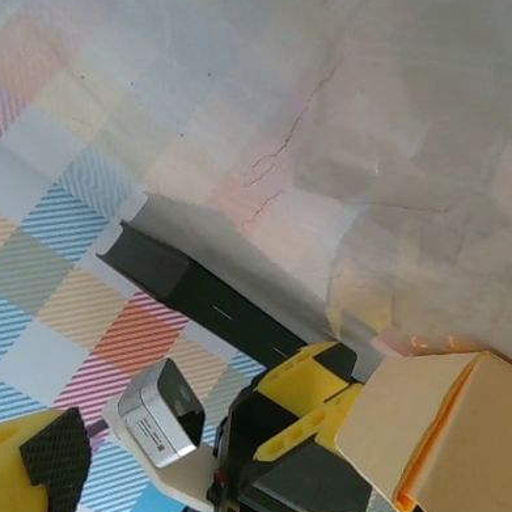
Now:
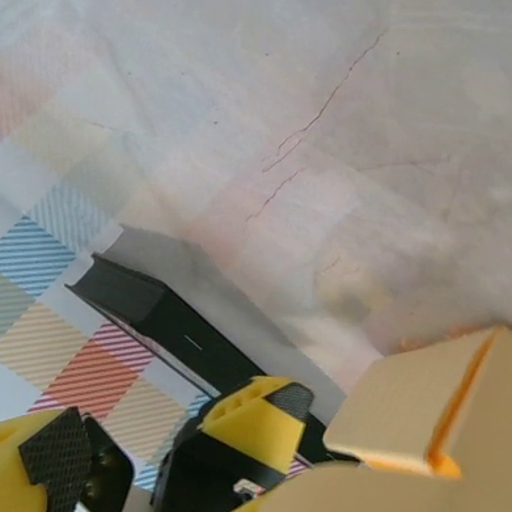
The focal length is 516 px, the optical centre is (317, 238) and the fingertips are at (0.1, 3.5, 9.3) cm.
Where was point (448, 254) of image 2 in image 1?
[456, 293]
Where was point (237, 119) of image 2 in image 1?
[201, 135]
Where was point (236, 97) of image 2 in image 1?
[192, 113]
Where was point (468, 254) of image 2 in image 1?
[470, 294]
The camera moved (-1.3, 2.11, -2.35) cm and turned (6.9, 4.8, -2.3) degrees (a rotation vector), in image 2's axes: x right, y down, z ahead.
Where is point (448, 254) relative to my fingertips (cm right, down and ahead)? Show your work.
Match in image 1: (456, 293)
Lens distortion: small
Without the rotation = (456, 293) rotated by (-6.9, -4.8, 2.3) degrees = (409, 360)
Disparity in y = 360 - 254 = 106 px
Pixels from centre = 360 - 238 = 122 px
Depth = (focal length * move down - pixels from centre * move ahead) / disparity = (516 * 2.11 - 122 * (-2.35)) / 106 = (1088.76 - (-286.7)) / 106 = 1375.46 / 106 = 13.0 cm
Right of the camera = (x - centre x) * depth / focal length = (448 - 317) * 13.0 / 516 = 3.3 cm
Down from the camera = (y - centre y) * depth / focal length = (254 - 238) * 13.0 / 516 = 0.4 cm
Offset = (right, down, depth) - fingertips = (3.3, 0.4, 13.0) - (0.1, 3.5, 9.3) = (3.2, -3.1, 3.7) cm
Between the fingers? no
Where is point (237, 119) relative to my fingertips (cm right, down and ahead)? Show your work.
Match in image 1: (201, 135)
Lens distortion: small
Without the rotation = (201, 135) rotated by (-6.9, -4.8, 2.3) degrees = (160, 191)
Disparity in x = 160 - 237 = -77 px
Pixels from centre = 160 - 317 = -157 px
Depth = (focal length * move right - pixels from centre * move ahead) / disparity = (516 * (-1.3) - (-157) * (-2.35)) / (-77) = (-670.8 - 368.95) / (-77) = -1039.75 / (-77) = 13.5 cm
Right of the camera = (x - centre x) * depth / focal length = (237 - 317) * 13.5 / 516 = -2.1 cm
Down from the camera = (y - centre y) * depth / focal length = (119 - 238) * 13.5 / 516 = -3.1 cm
Offset = (right, down, depth) - fingertips = (-2.1, -3.1, 13.5) - (0.1, 3.5, 9.3) = (-2.2, -6.6, 4.2) cm
Between the fingers? no
